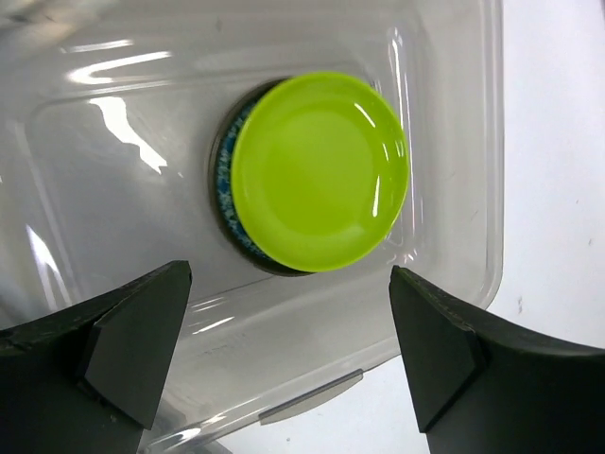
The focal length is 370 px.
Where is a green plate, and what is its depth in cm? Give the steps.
Location: (319, 169)
Edge pixels: (311, 74), (328, 270)
Apparent size = √((328 - 311)² + (270 - 74)²) = 197 px
Actual size ≈ 14.7 cm
Depth = focal length · actual size / apparent size = 370 · 14.7 / 197 = 27.6 cm
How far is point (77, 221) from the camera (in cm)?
27.4
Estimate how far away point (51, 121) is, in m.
0.256
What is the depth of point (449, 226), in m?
0.435
